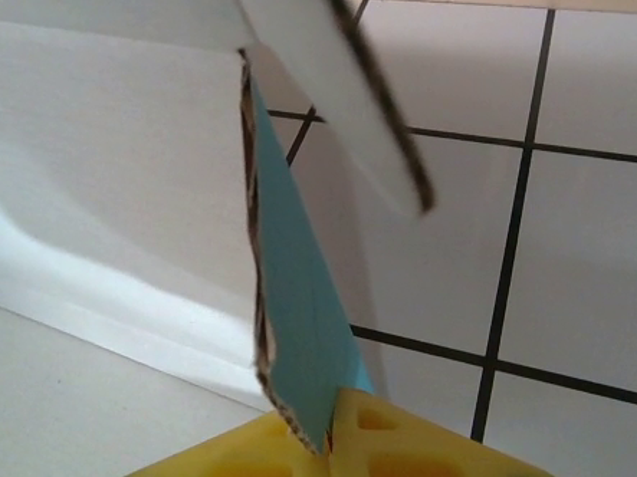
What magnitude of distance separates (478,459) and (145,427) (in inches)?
6.01

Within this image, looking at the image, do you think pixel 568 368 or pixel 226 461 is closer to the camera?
pixel 226 461

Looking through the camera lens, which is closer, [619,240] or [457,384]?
[457,384]

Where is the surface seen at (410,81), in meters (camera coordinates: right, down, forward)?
(0.044, -0.076, 0.272)

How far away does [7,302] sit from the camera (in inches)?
8.52

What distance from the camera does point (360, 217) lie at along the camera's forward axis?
231mm

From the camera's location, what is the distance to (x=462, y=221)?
0.728 ft

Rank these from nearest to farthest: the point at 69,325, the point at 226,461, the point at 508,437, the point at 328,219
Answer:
the point at 226,461 → the point at 508,437 → the point at 69,325 → the point at 328,219

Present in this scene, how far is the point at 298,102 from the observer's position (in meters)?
0.277

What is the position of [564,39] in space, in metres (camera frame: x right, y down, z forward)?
(0.120, -0.097, 0.272)

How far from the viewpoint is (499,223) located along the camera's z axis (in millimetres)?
219

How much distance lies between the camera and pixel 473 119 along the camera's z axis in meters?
0.252

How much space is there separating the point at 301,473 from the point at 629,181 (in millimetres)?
203

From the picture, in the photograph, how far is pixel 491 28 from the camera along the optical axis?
0.286 metres

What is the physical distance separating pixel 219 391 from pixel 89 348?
6.0cm

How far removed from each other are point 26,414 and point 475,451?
7.34 inches

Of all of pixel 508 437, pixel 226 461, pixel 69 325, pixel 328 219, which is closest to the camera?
pixel 226 461

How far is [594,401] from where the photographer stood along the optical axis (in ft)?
0.580

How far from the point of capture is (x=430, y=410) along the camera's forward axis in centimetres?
18.4

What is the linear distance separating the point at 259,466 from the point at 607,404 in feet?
0.472

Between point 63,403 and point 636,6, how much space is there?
12.15 inches

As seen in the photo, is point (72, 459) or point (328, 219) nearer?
point (72, 459)

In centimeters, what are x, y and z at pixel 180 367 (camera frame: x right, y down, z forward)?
(-4.4, 4.1, 18.3)
